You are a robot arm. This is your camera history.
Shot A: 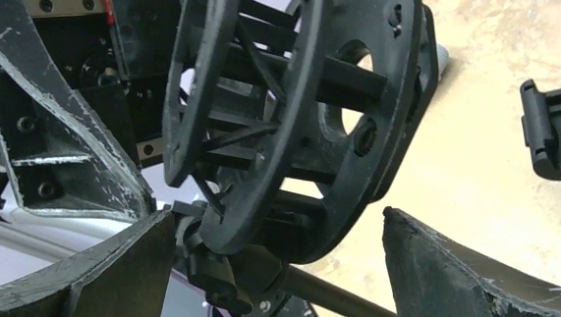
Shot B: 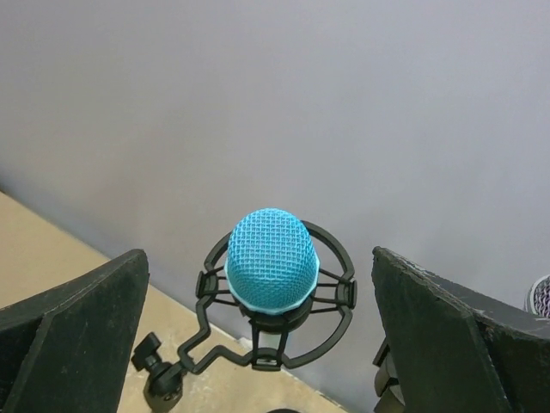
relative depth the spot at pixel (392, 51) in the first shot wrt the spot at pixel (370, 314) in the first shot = -3.7 inches
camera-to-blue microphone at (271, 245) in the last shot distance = 6.8 inches
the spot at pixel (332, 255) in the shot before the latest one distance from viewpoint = 19.8 inches
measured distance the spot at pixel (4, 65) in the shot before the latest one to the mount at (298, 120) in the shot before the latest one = 5.2 inches
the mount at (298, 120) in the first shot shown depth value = 3.8 inches
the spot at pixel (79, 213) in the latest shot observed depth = 21.7 inches
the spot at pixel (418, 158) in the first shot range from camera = 18.4 inches
